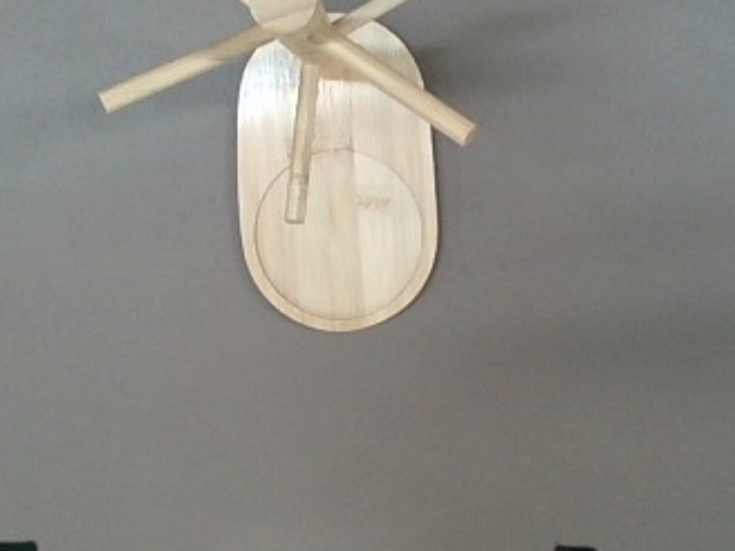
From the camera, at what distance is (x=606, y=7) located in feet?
1.940

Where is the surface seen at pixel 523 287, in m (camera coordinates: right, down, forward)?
(0.111, 0.009, 0.623)

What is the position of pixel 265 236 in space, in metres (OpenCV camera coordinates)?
(-0.072, -0.028, 0.609)

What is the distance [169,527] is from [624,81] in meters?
0.464

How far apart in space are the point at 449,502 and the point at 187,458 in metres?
0.198

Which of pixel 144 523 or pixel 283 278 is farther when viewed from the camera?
pixel 144 523

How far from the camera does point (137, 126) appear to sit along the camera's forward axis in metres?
0.607

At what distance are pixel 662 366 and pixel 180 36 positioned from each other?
16.30 inches

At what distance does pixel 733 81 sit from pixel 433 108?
35.8cm

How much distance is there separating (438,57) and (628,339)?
242 mm

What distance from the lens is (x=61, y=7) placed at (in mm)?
594

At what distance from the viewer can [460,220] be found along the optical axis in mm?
615

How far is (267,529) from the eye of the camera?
0.654 m

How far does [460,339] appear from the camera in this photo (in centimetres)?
62.9

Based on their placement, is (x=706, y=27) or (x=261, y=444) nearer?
(x=706, y=27)

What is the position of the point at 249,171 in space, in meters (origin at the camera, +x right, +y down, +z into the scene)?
(-0.082, -0.072, 0.602)

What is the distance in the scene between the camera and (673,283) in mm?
621

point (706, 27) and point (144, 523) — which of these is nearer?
point (706, 27)

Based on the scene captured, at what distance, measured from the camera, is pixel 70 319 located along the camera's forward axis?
63.0 centimetres

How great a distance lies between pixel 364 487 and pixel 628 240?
0.263 m

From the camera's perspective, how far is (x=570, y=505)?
648 millimetres
